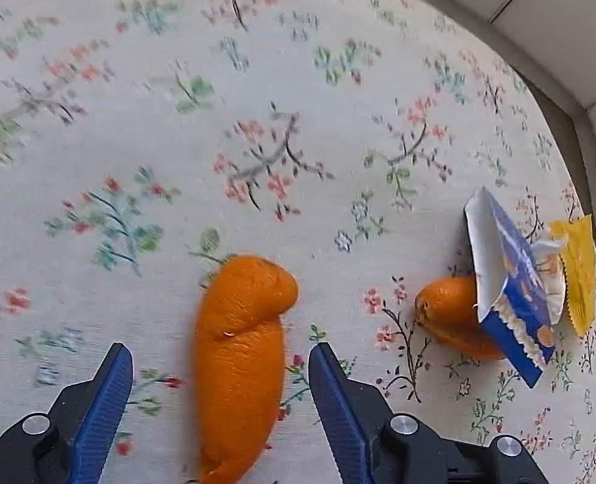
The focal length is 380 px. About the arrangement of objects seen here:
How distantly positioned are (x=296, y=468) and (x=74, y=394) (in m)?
0.10

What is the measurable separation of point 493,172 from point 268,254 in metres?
0.17

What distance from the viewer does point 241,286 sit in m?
0.14

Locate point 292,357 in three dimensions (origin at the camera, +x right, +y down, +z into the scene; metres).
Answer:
(-0.001, 0.048, 0.155)

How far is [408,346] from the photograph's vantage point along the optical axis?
0.575 ft

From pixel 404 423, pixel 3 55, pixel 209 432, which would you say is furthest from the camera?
pixel 3 55

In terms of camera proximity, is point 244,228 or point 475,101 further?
point 475,101

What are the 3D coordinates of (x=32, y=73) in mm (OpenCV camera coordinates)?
(-136, -94, 149)

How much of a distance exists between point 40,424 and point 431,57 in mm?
293

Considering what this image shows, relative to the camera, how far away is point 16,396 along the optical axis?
0.11 meters

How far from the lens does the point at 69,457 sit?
0.191 ft

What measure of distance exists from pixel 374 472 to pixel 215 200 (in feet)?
0.41

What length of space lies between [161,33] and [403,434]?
0.21 metres

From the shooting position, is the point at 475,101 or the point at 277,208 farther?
the point at 475,101

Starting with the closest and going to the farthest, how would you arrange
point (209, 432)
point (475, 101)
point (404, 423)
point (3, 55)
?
1. point (404, 423)
2. point (209, 432)
3. point (3, 55)
4. point (475, 101)

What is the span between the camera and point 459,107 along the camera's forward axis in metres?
0.23

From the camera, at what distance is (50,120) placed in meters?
0.15

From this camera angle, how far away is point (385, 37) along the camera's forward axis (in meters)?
0.23

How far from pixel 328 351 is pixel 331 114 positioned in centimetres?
12.8

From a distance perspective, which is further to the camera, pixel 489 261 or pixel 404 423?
pixel 489 261

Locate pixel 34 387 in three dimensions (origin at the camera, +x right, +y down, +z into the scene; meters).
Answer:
(-0.102, 0.058, 0.114)

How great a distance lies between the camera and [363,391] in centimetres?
9.2

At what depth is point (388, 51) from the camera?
223 mm
